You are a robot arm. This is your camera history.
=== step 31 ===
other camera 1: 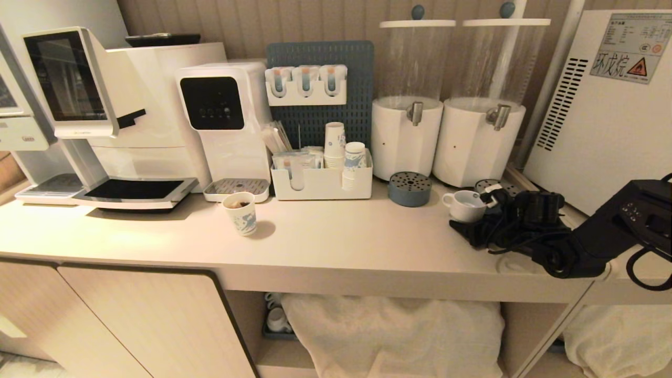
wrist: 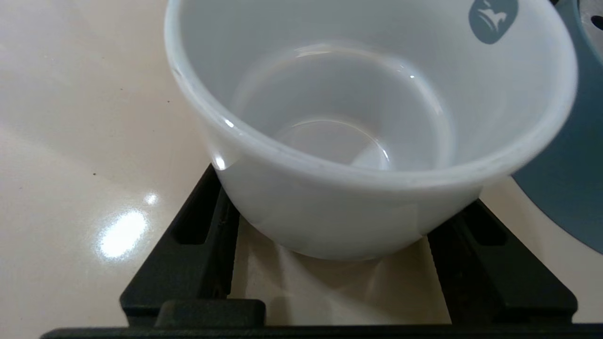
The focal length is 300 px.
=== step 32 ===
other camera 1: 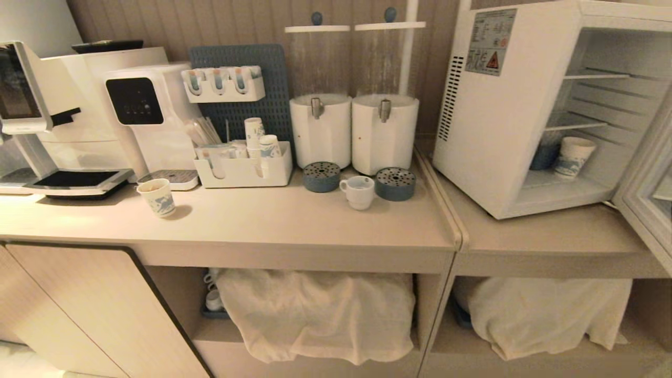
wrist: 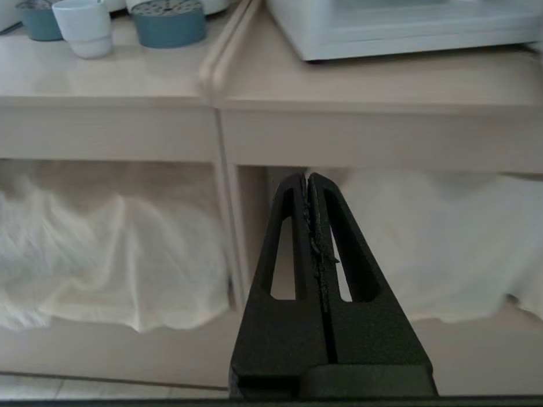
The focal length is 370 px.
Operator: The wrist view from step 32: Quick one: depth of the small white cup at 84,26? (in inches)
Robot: 21.4 inches.
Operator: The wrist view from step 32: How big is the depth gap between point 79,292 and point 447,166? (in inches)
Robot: 12.6 inches.
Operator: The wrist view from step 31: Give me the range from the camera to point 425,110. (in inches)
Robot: 5.0 inches.
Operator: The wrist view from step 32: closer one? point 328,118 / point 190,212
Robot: Point 328,118.
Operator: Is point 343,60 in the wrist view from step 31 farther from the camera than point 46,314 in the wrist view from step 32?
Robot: No.
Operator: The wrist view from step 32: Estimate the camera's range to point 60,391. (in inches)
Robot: 41.4 inches.
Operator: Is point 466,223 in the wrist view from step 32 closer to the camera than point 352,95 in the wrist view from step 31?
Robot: No.
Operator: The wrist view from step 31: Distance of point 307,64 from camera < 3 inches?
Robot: No.
